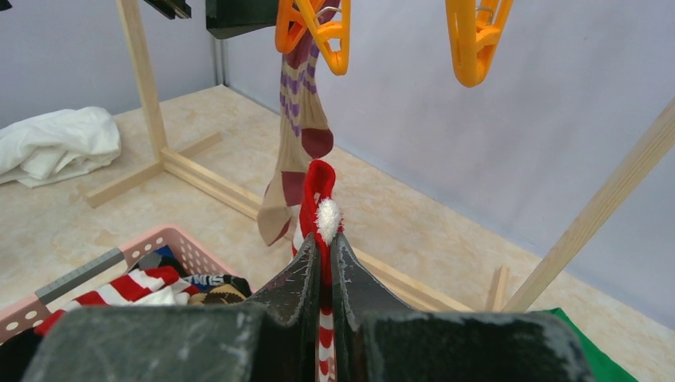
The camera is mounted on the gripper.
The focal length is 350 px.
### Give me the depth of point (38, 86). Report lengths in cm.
65 centimetres

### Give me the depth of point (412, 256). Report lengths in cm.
55 centimetres

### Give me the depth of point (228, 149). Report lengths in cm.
70 centimetres

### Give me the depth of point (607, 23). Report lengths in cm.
43 centimetres

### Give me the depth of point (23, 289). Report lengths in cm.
42 centimetres

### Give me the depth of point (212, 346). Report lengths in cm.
3 centimetres

